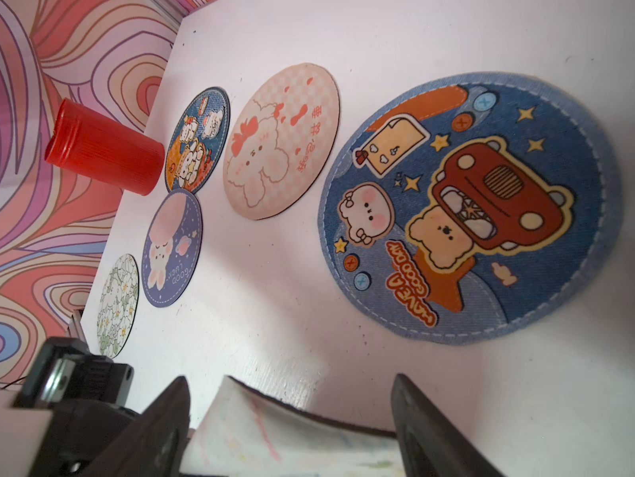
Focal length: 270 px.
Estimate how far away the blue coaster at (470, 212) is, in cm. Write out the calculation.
Physical size ~ 18.1 cm
Edge pixels: (408, 91), (531, 322)
Apparent size = sqrt((531 - 408)**2 + (322 - 91)**2) = 262 px
Distance = focal length * physical size / apparent size = 270 * 18.1 / 262 = 18.7 cm
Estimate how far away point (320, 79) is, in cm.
30.0
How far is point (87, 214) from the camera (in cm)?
63.2
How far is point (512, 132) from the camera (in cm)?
17.4
